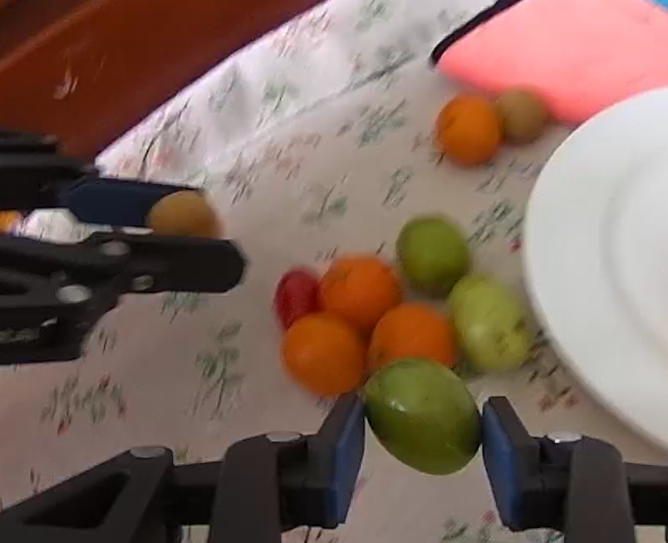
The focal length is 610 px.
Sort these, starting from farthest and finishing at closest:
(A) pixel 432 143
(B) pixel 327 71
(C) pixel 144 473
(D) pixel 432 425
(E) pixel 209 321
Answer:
(B) pixel 327 71
(A) pixel 432 143
(E) pixel 209 321
(D) pixel 432 425
(C) pixel 144 473

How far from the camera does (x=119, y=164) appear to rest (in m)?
0.36

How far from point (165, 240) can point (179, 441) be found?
0.10m

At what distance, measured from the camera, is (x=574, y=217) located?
23.3 cm

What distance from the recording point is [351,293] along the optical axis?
23.4 centimetres

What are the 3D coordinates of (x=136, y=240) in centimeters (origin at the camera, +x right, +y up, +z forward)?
(-5.9, 0.9, 17.8)

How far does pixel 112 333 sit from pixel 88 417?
4.9cm

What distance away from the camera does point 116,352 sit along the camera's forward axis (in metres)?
0.29

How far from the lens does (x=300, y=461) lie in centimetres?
10.0

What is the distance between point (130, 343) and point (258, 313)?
0.07 m

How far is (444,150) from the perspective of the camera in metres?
0.29

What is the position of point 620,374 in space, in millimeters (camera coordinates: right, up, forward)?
(92, -34, 183)

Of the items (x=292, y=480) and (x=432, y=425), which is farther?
(x=432, y=425)

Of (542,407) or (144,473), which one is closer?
(144,473)

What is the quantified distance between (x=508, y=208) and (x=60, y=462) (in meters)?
0.23

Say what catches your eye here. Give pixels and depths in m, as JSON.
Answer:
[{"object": "white plate", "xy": [603, 170], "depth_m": 0.246}, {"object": "green fruit", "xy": [424, 427], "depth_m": 0.131}]

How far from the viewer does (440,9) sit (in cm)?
40.5

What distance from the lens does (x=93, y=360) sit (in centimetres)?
29.1
